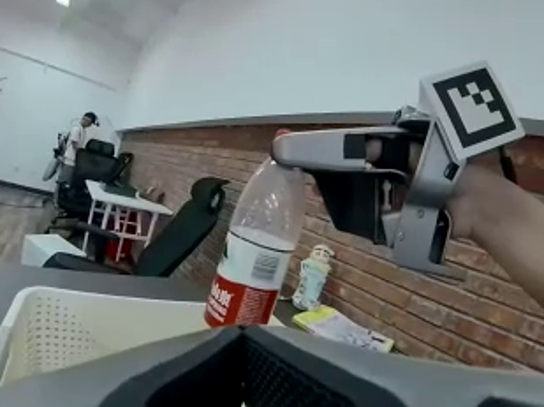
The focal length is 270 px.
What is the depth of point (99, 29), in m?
3.932
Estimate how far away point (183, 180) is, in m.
2.005
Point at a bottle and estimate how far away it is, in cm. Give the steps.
Pixel: (266, 222)
Edges: (228, 238), (290, 257)
Size in pixels = sqrt((290 - 228)**2 + (257 - 238)**2) = 65 px
Actual size ~ 5.6 cm
Distance from the camera = focal length * actual size / size in pixels = 270 * 5.6 / 65 = 23.3 cm
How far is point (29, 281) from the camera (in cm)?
48.5
